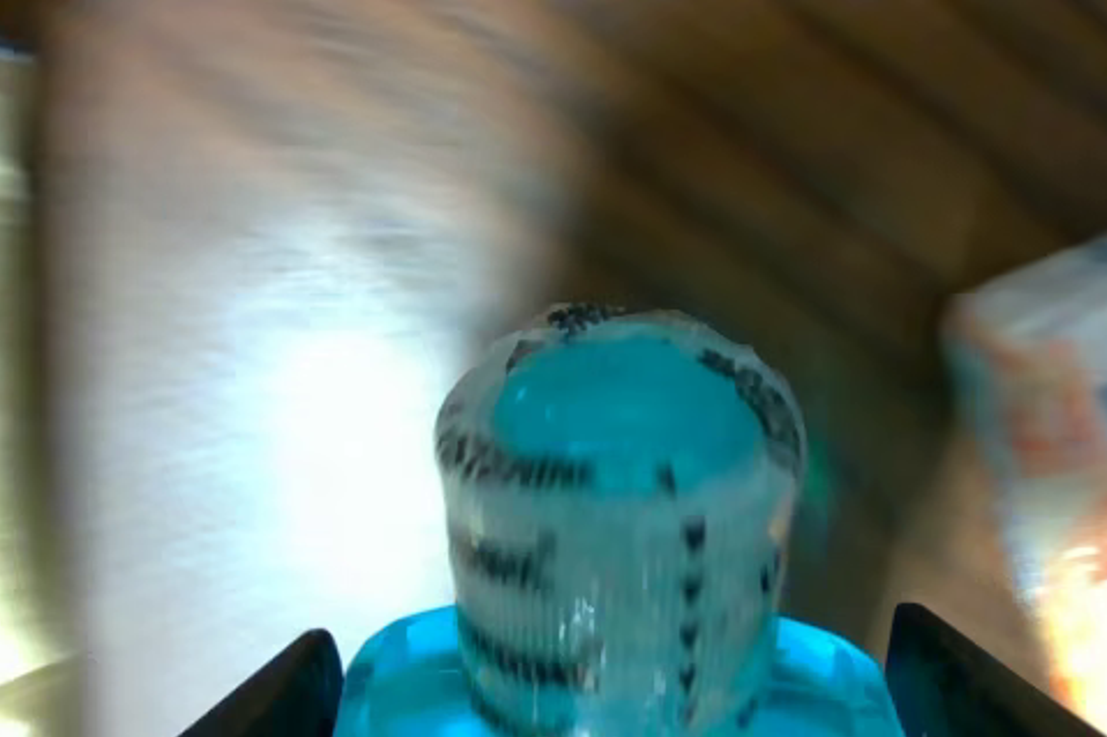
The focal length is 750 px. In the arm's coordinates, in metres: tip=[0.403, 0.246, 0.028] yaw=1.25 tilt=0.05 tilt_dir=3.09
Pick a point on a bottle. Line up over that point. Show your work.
Bottle: at (602, 698)
Spot straight below the gripper: (601, 532)
Gap right in the image ≈ 0.000 m
Gap up in the image ≈ 0.018 m (measured in the arm's xy plane; from this camera angle, the point appears below the landing spot)
Image right, in the arm's axes = (cos(yaw), sin(yaw)) = (cos(1.25), sin(1.25)) = (0.315, 0.949)
Image up, in the arm's axes = (-sin(yaw), cos(yaw)) = (-0.949, 0.315)
Move = gap right × image right + gap up × image up = 0.000 × (0.315, 0.949) + 0.018 × (-0.949, 0.315) = (-0.017, 0.006) m
New position = tip + move = (0.403, 0.246) + (-0.017, 0.006) = (0.386, 0.252) m
Distance to move = √((-0.017)² + 0.006²) = 0.018 m
Already lined up (within 0.02 m)? 0.018 < 0.02, so yes
